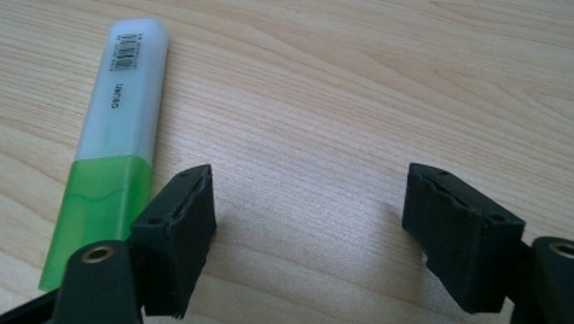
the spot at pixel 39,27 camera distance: 159 mm
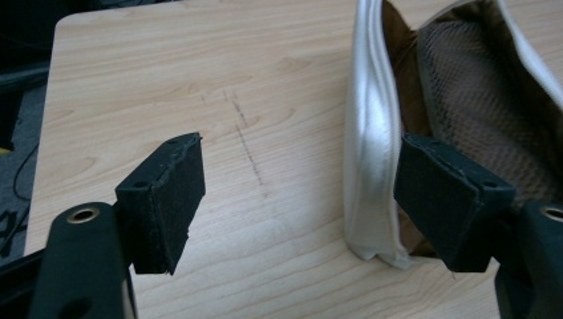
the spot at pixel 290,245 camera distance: 186 mm
